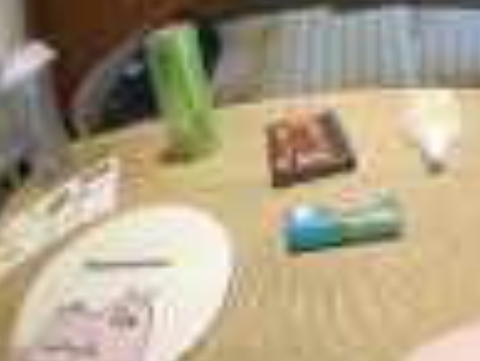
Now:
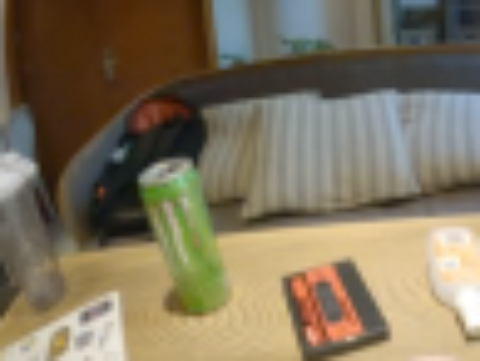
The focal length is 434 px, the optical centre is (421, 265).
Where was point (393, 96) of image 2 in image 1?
[404, 11]
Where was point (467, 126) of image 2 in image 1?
[475, 39]
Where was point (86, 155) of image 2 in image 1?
[101, 72]
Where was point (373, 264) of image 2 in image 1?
[353, 117]
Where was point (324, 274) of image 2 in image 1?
[304, 122]
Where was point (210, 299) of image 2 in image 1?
[198, 145]
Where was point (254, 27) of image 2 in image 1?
out of view
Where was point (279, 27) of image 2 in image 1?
out of view
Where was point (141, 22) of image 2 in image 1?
out of view
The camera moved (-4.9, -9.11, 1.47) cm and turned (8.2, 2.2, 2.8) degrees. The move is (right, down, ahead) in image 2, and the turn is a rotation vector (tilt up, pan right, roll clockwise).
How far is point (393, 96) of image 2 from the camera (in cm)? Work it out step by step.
Same point in image 1: (404, 11)
Lens distortion: too large to triangulate
Estimated depth ≈ 126.6 cm
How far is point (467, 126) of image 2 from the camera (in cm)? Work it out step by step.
Same point in image 1: (475, 39)
Lens distortion: too large to triangulate
Estimated depth ≈ 113.8 cm
